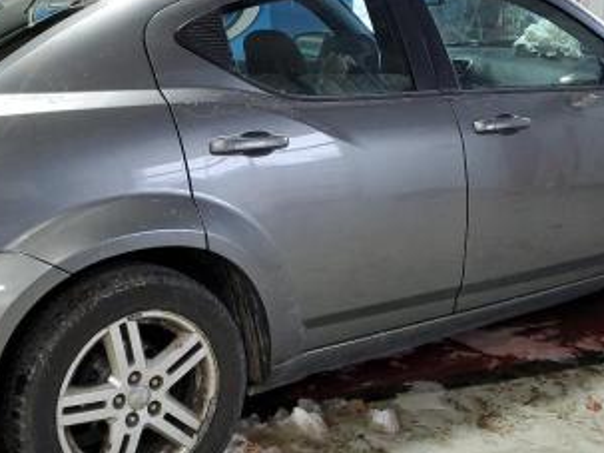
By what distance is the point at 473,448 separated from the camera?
273 cm

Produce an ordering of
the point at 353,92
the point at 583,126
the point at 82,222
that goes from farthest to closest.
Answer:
the point at 583,126
the point at 353,92
the point at 82,222

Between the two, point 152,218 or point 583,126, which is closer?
point 152,218

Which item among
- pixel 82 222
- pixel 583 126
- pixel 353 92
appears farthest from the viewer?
pixel 583 126

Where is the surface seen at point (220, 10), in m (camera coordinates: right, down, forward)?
(-0.21, -0.56, 2.35)

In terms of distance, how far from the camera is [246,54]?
7.82 feet

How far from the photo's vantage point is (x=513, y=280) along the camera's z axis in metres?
2.99

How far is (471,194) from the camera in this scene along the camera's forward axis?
2.73 meters

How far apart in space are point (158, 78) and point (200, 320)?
597 mm

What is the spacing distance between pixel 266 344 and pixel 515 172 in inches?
37.1

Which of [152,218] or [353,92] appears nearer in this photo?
[152,218]

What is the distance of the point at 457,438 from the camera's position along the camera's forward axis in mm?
2780

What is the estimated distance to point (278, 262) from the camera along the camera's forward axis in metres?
2.37

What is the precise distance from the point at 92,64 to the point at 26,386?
2.46 feet

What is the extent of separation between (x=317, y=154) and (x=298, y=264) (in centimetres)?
29

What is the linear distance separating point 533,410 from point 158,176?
4.93 ft

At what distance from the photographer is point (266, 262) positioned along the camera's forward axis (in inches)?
92.5

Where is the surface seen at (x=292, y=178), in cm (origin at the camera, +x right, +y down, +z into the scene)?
(-3, -12, 234)

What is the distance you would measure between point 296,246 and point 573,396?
121cm

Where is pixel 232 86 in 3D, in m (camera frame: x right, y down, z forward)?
(-0.18, -0.35, 2.31)

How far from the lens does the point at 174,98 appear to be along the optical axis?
2194 millimetres

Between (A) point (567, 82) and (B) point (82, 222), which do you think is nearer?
(B) point (82, 222)

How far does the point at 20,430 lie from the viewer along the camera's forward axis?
2.06m
